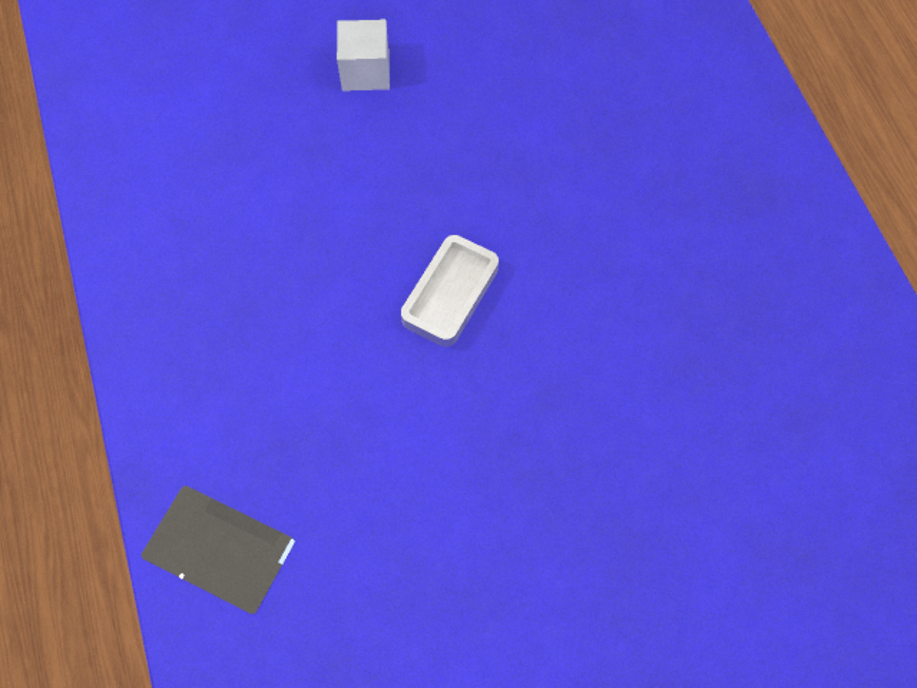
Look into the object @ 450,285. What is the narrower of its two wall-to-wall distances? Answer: 32 mm
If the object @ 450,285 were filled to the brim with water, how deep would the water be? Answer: 8 mm
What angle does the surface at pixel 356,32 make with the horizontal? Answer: 0°
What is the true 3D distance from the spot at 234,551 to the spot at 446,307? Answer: 221 mm
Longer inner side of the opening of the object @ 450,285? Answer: 66 mm
